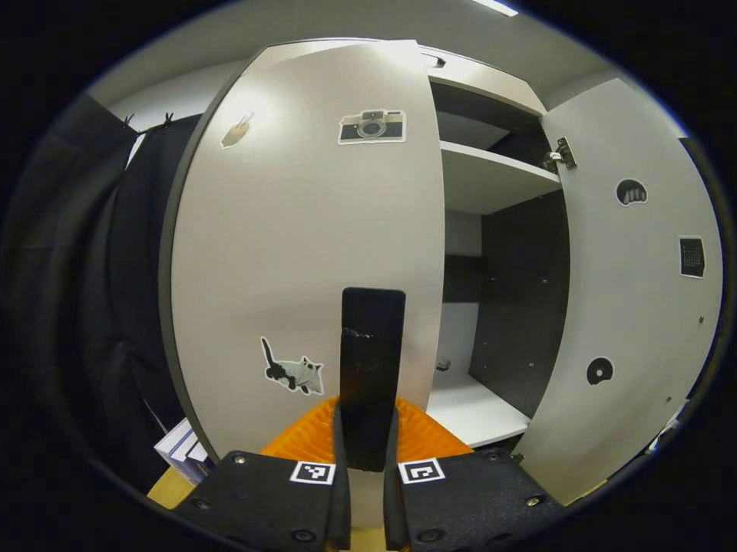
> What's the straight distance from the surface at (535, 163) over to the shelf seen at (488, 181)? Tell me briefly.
approx 118mm
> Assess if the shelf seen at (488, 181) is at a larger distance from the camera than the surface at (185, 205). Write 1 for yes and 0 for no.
1
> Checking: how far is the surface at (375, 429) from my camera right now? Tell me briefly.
Maybe 130mm.
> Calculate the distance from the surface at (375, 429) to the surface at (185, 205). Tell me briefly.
Around 290mm, point to point.
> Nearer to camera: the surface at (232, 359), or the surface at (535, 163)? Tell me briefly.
Looks like the surface at (232, 359).
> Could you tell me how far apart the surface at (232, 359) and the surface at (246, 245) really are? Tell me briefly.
Roughly 122mm in a straight line.
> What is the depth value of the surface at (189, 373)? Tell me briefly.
That's 197mm.
